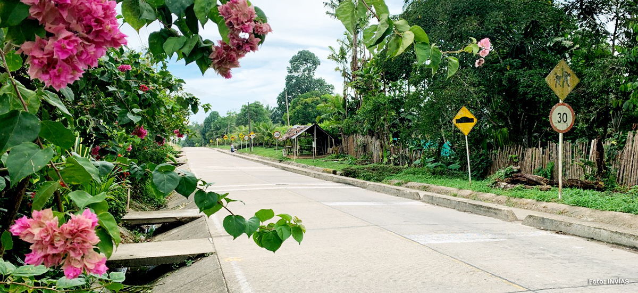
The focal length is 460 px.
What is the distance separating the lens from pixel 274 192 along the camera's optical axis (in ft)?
44.7

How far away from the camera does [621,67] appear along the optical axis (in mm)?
11211

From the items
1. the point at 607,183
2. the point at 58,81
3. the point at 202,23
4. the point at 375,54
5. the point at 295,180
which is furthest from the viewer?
the point at 295,180

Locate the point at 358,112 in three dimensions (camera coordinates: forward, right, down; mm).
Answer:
(23469, 2015, -1744)

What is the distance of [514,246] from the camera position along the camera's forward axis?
648 centimetres

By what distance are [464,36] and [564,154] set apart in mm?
4377

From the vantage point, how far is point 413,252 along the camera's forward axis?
6043 millimetres

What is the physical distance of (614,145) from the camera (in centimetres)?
1043

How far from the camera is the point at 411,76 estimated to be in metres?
15.7

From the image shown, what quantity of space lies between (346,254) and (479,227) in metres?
3.31

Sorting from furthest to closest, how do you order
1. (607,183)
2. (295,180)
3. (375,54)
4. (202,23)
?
(295,180) → (607,183) → (375,54) → (202,23)

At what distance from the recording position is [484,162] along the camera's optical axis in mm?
14258

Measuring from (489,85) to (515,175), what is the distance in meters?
3.14

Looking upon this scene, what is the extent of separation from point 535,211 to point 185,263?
716 cm

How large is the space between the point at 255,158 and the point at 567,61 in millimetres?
31276

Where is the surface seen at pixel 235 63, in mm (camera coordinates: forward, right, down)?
(1677, -304, -300)

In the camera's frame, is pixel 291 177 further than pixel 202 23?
Yes

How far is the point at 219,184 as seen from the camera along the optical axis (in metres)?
16.3

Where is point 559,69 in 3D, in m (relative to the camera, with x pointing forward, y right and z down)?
(9.64, 5.02, -1.61)

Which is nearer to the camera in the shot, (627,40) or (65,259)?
(65,259)

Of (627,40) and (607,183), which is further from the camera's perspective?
(627,40)

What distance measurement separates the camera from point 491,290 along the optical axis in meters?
4.43

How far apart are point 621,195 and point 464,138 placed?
20.7 ft
